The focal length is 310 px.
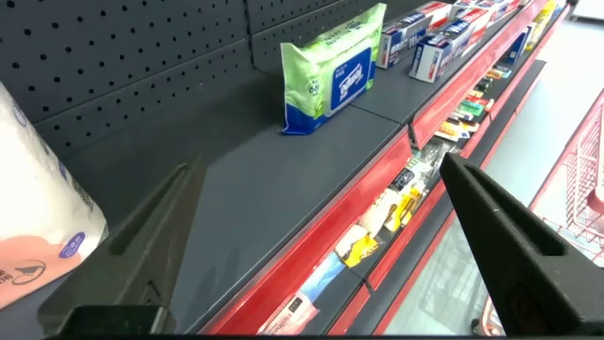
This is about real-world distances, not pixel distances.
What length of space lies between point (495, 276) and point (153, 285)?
0.326 ft

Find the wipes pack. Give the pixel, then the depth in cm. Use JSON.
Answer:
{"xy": [332, 66], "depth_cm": 36.3}

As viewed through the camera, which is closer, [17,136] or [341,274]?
[17,136]

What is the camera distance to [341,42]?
37.6 cm

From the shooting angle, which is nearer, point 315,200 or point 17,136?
point 17,136

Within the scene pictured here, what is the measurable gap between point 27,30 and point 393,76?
19.02 inches

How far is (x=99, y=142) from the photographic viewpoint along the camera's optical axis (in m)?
0.411

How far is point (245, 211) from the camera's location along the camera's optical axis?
314 millimetres

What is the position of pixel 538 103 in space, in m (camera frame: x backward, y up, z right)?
(-2.120, 0.499, 1.642)

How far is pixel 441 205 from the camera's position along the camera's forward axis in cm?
128.5

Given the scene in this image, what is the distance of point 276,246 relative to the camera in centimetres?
28.2

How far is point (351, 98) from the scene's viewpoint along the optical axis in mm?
439

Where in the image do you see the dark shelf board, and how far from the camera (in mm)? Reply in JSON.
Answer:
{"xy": [264, 198], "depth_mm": 324}

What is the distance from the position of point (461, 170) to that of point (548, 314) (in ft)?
0.177

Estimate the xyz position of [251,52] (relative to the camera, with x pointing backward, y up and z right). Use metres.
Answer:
(-0.554, 0.221, -0.088)

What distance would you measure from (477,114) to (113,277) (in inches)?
50.25

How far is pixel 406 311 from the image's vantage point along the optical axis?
3.732ft

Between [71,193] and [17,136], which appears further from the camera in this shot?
[71,193]

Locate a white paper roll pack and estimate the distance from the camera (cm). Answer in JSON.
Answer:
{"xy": [38, 227], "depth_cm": 23.1}

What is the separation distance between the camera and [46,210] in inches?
9.09
